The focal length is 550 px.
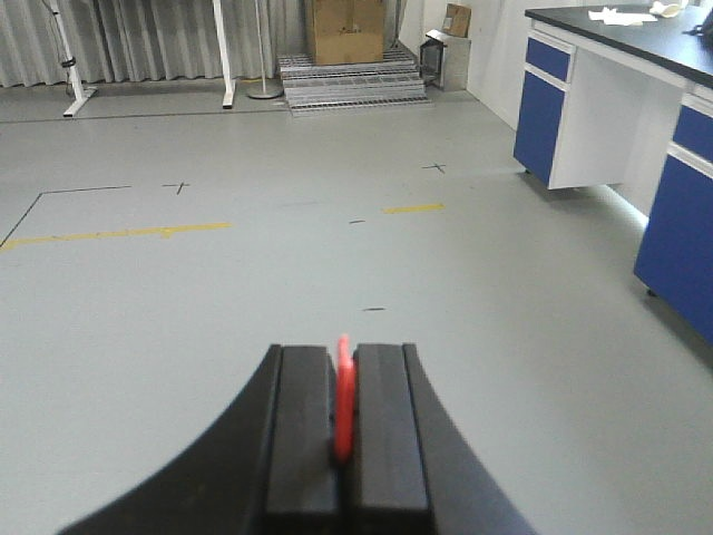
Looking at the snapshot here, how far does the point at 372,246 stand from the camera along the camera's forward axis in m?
2.115

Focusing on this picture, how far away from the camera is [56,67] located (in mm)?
4088

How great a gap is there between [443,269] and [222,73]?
294.4 centimetres

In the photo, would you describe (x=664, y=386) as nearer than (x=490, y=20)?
Yes

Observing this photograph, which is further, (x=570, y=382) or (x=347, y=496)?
(x=570, y=382)

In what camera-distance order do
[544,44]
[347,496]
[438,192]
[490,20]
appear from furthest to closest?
1. [490,20]
2. [438,192]
3. [544,44]
4. [347,496]

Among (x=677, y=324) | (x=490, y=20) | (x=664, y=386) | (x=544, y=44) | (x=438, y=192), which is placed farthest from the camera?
(x=490, y=20)

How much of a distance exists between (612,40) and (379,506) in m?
2.041

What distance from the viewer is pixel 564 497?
1.203m

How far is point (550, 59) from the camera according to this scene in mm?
2211

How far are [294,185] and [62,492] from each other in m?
1.655

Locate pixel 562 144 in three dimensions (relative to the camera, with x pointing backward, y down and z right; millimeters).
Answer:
(-2231, -397, 884)

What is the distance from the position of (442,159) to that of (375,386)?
2841 millimetres

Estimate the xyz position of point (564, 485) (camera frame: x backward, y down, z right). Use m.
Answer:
(-1.230, 0.541, 0.491)

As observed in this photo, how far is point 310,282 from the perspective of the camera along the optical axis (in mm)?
1917

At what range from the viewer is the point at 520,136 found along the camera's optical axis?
2558mm

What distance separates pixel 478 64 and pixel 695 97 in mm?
2395

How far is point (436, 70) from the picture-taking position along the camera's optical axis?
404.3 cm

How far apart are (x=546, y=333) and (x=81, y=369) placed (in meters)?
1.361

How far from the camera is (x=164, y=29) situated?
3.997 m

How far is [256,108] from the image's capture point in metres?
3.664

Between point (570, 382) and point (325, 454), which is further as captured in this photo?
point (570, 382)

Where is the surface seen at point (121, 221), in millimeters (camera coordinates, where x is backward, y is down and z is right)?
(-2332, -90, -935)
